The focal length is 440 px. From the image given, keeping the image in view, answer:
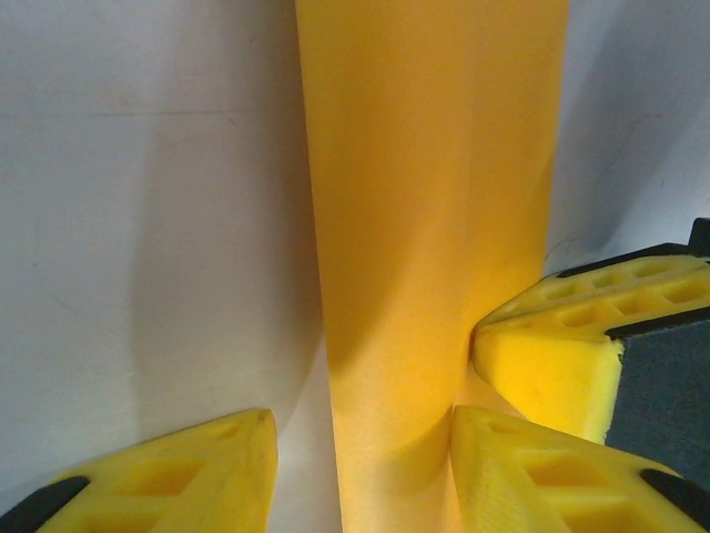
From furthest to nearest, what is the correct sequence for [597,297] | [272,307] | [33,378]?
[597,297]
[272,307]
[33,378]

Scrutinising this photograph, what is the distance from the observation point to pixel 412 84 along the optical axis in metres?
0.067

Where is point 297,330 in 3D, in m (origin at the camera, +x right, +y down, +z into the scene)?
(-0.012, 0.013, 0.090)

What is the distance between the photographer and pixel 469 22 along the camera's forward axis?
7.5 centimetres

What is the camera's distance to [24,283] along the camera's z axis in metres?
0.060

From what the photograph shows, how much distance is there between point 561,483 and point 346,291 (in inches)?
1.90

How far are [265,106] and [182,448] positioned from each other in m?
0.059

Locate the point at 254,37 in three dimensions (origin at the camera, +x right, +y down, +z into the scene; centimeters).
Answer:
(-1.6, -3.7, 6.9)

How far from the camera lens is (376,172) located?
0.070 metres

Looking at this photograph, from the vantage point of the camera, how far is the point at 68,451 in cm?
6.9

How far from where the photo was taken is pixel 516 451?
7.0 centimetres

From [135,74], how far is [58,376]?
4.6 cm

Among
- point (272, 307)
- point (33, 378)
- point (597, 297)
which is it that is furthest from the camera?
point (597, 297)

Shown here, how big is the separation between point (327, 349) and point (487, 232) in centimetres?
5.5

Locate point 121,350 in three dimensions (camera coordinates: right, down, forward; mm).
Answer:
(-38, 14, 70)

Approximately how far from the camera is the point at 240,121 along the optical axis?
0.072 metres

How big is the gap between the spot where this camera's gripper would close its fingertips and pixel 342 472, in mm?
12

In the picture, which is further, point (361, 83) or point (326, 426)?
point (326, 426)

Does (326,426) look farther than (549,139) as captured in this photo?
No

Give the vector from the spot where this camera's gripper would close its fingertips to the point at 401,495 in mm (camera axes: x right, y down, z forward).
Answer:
(8, 16, 2)

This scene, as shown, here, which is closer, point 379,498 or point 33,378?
point 33,378

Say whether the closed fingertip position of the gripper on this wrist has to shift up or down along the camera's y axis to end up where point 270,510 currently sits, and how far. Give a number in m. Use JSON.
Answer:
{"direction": "down", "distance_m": 0.020}

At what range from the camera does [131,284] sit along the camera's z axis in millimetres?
68

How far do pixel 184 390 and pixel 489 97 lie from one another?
0.291ft

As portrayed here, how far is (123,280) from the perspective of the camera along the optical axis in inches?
2.66

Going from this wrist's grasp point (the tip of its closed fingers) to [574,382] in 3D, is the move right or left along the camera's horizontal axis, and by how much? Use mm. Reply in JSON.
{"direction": "right", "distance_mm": 49}

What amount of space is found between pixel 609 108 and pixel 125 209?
0.470ft
